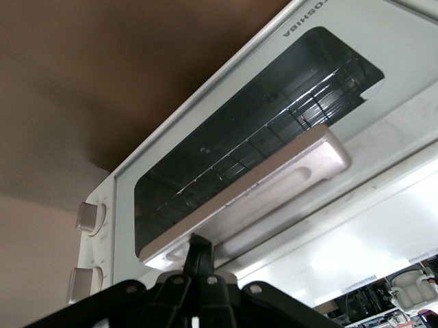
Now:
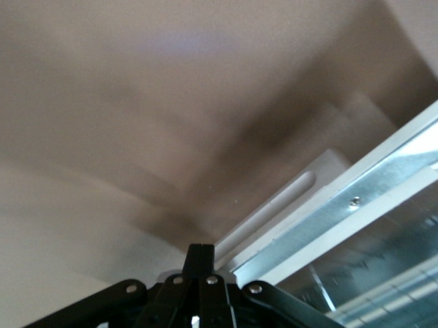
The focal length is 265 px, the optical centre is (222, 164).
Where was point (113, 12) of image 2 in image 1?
out of view
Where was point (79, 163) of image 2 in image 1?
out of view
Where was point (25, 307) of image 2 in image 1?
out of view
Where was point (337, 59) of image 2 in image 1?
out of view
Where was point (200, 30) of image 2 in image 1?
out of view
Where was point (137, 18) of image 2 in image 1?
out of view
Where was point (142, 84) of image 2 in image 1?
out of view
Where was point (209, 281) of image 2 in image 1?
on the gripper
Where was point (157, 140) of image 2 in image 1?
out of view
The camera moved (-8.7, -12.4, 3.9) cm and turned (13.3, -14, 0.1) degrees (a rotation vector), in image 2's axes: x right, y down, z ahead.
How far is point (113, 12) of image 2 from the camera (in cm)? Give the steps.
In image 1: out of view, so can't triangulate
Depth by eye ≈ 12.7 cm
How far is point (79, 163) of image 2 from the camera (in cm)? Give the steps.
In image 1: out of view, so can't triangulate
Depth by eye ≈ 17.2 cm
